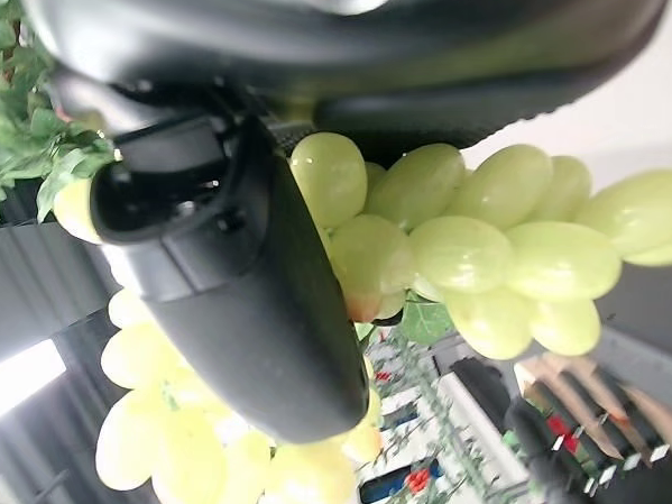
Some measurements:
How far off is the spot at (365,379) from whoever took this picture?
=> 0.100 m
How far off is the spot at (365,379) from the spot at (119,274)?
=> 0.070 m
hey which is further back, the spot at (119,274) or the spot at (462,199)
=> The spot at (462,199)
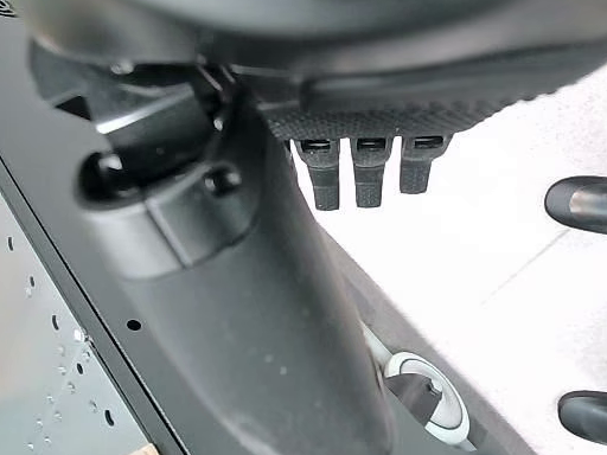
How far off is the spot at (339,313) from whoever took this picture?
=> 0.079 m
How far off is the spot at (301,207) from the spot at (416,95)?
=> 0.028 m
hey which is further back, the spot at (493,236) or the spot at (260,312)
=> The spot at (493,236)
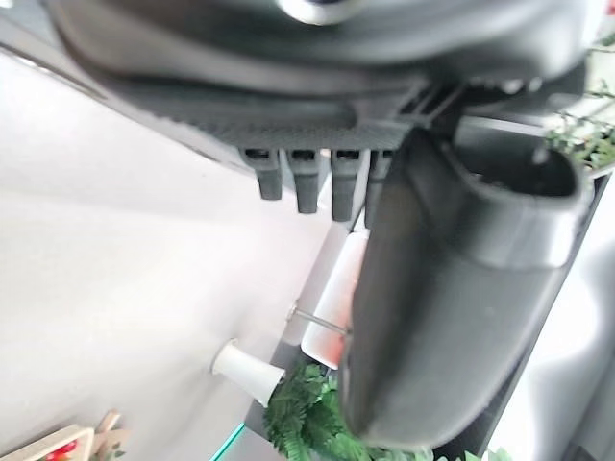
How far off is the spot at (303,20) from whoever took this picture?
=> 0.046 m
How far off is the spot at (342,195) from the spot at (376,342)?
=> 0.084 m
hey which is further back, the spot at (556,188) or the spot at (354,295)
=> The spot at (354,295)
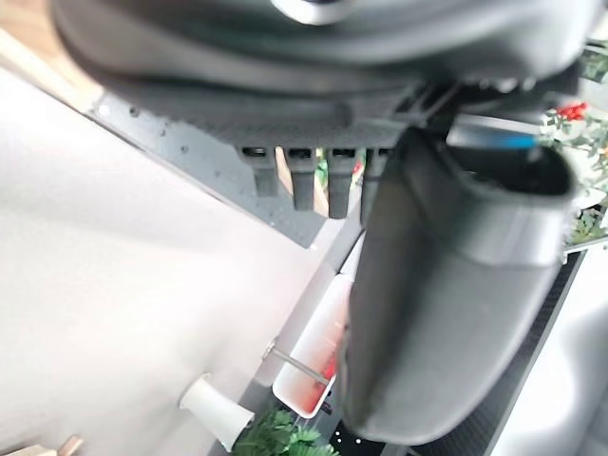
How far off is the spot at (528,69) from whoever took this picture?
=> 0.048 m
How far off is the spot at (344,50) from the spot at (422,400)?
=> 0.086 m
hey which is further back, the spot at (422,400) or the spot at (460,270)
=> The spot at (422,400)
